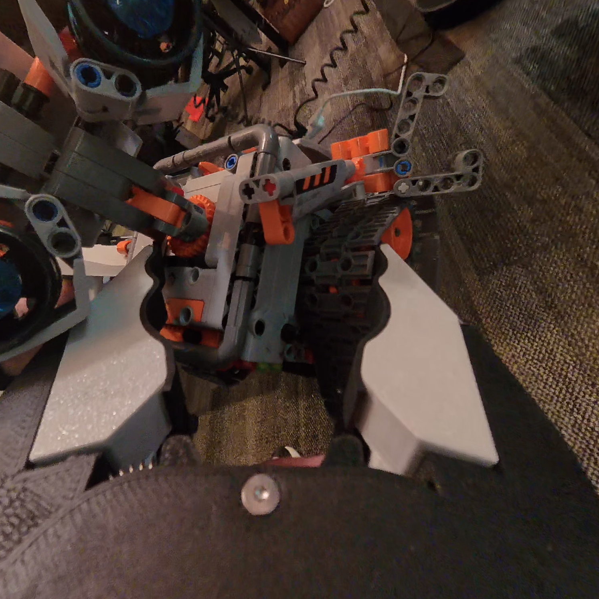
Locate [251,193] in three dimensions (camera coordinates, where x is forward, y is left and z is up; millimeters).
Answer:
(110, 18, 38)

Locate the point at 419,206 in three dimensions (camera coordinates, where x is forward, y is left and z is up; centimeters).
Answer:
(17.1, -6.0, 5.0)

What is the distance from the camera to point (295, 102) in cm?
165.3

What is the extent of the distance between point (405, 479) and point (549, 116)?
34.92 inches

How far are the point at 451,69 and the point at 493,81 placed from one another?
0.175m

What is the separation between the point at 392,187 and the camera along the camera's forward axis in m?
0.142

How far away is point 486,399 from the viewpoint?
0.075m

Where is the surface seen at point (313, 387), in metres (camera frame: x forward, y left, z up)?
(0.897, -0.028, -0.226)

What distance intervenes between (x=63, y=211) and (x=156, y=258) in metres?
0.039

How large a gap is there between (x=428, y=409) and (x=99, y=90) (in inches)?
4.31

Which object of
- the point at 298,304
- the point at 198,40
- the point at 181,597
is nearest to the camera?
the point at 181,597

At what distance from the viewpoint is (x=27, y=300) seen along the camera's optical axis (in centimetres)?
7.8

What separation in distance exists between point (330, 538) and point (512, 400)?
0.162 feet

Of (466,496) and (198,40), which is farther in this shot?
(198,40)

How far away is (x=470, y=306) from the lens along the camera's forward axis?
67.4 centimetres

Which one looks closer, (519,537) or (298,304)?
(519,537)

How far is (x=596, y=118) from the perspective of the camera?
62.1 centimetres

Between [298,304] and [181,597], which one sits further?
[298,304]

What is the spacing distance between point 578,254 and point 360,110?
90.5 cm

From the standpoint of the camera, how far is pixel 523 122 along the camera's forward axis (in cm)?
71.6

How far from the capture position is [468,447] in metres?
0.066

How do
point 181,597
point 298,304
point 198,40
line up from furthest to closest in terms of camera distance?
point 298,304 > point 198,40 > point 181,597

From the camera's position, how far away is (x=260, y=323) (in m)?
0.122
